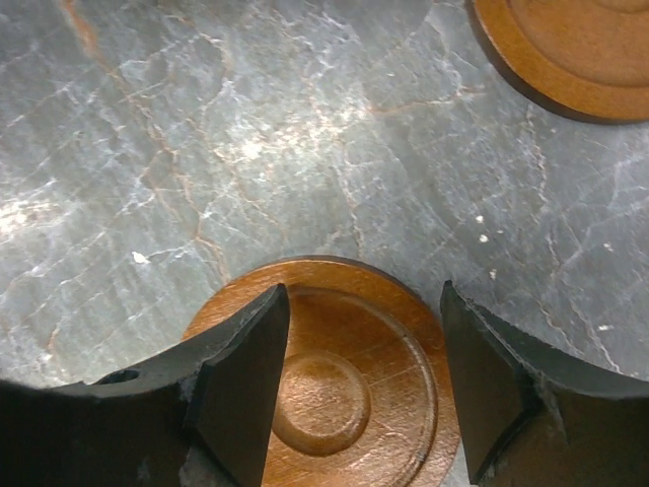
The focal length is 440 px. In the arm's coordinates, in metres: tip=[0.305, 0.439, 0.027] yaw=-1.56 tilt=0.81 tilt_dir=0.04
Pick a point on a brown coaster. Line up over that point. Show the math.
Brown coaster: at (614, 61)
Where the gripper would land: (365, 290)
Error right in the picture ≈ 0.083 m
Error up in the picture ≈ 0.077 m
Picture right, in the arm's axes = (cos(yaw), sin(yaw)) = (cos(-1.56), sin(-1.56)) = (0.011, -1.000)
Picture up, in the arm's axes = (-sin(yaw), cos(yaw)) = (1.000, 0.011)
Move = error right * picture right + error up * picture up = 0.083 * (0.011, -1.000) + 0.077 * (1.000, 0.011) = (0.078, -0.082) m
Goal = tip + move = (0.305, 0.439) + (0.078, -0.082) = (0.383, 0.357) m
Distance to move = sqrt(0.078^2 + (-0.082)^2) = 0.113 m
Lined up already (within 0.02 m)? 0.113 >= 0.02, so no
